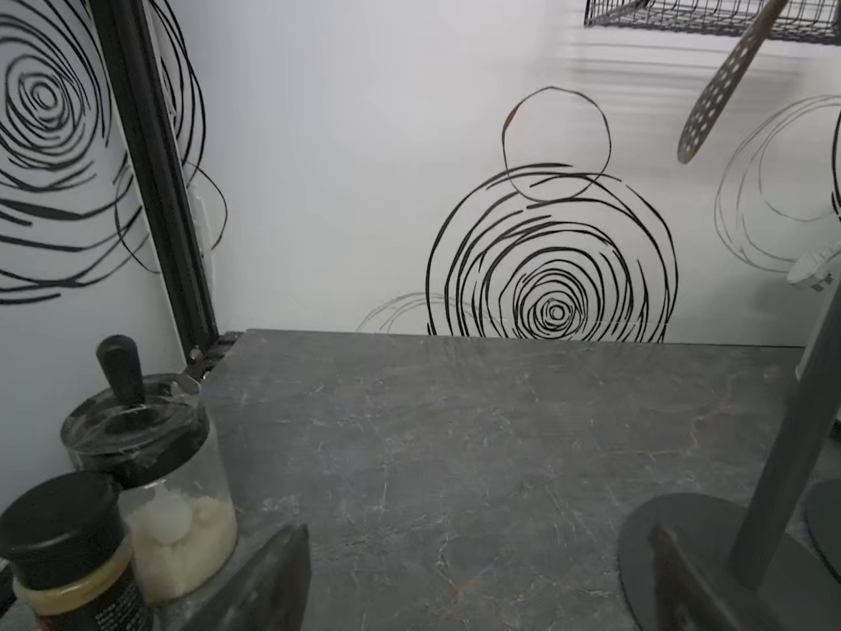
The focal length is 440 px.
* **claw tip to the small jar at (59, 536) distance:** 198 mm
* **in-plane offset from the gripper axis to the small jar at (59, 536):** left 172 mm, down 79 mm
